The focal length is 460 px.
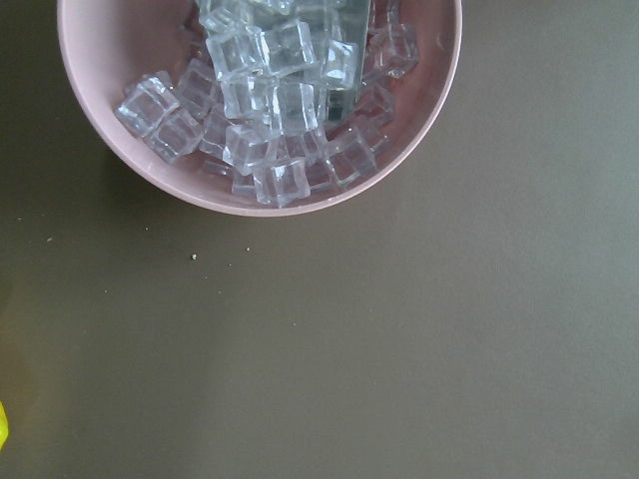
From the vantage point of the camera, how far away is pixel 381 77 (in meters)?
0.28

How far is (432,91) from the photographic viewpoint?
24.2cm

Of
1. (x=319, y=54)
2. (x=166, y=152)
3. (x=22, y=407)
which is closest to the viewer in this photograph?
(x=319, y=54)

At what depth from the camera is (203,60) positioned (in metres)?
0.27

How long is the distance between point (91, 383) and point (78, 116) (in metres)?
0.18

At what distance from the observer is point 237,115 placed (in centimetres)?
24.1

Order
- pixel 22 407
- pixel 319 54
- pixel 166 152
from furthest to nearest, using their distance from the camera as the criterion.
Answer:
pixel 22 407 > pixel 166 152 > pixel 319 54

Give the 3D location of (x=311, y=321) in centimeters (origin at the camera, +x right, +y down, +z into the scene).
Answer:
(-0.7, 5.8, 32.0)

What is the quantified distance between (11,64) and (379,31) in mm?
249

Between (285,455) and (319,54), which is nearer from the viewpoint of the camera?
(319,54)

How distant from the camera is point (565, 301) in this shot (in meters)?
0.33

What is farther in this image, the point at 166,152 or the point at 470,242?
the point at 470,242

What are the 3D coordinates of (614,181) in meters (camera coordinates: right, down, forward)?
(0.210, -0.041, 0.330)

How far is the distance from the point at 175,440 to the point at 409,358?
0.17 meters

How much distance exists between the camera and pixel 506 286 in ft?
1.07

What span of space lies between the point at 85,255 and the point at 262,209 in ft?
0.52

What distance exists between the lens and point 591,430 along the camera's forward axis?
1.072 ft

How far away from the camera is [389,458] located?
321mm

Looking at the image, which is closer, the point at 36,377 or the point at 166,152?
the point at 166,152

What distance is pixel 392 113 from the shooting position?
278 millimetres

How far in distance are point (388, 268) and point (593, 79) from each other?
0.659ft

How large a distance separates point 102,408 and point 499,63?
0.36 meters

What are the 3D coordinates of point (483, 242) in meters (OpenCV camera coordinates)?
(0.115, 0.004, 0.325)
